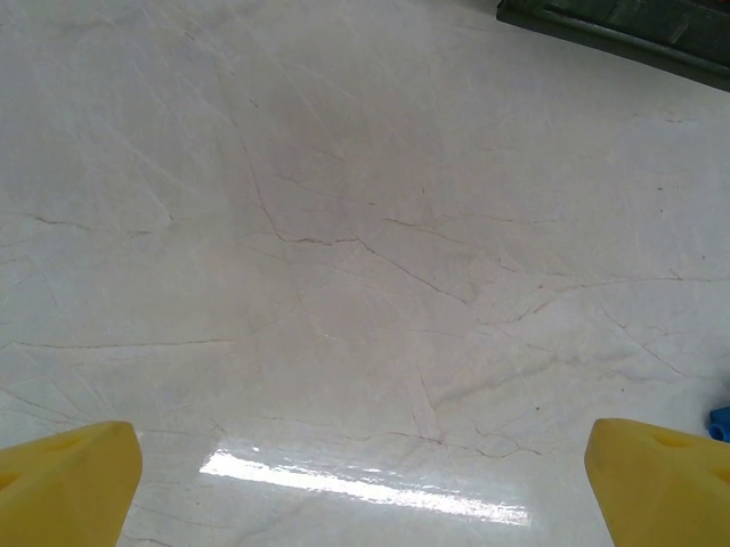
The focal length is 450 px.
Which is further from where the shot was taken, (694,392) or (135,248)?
(694,392)

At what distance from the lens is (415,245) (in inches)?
8.20

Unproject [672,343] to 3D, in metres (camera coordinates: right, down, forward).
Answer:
(0.160, 0.035, 0.226)

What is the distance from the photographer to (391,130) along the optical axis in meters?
0.206

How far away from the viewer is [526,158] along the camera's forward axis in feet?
0.704

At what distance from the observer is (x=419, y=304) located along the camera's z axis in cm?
20.9

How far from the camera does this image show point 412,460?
21.0 centimetres

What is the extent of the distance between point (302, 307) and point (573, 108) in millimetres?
162

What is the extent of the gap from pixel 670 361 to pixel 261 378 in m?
0.204

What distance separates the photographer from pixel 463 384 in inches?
8.36

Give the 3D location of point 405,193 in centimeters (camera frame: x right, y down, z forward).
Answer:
(2.2, -3.8, 20.7)

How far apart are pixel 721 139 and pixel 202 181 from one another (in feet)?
0.849

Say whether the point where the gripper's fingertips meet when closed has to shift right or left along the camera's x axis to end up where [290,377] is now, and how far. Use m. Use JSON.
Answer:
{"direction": "left", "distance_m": 0.031}

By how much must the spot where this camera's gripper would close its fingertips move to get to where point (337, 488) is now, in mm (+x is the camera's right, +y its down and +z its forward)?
(-11, 63, 112)

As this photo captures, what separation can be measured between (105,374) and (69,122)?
0.109 metres

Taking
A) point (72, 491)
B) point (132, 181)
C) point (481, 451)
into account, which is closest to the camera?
point (72, 491)

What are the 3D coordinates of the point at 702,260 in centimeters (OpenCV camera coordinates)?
(17.7, -0.8, 22.8)

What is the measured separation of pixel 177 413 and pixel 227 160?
11.3cm

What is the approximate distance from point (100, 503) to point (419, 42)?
21.0 cm

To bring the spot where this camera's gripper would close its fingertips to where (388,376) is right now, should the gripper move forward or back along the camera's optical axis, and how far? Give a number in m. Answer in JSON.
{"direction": "forward", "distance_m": 0.115}

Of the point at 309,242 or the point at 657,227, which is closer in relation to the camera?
the point at 309,242

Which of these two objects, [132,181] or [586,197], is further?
[586,197]

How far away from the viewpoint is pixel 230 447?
0.199 meters

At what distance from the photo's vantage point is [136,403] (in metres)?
0.193

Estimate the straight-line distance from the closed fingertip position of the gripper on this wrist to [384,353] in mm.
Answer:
115

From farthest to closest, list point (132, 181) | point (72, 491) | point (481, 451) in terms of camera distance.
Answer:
point (481, 451) → point (132, 181) → point (72, 491)

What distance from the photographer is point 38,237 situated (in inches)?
7.36
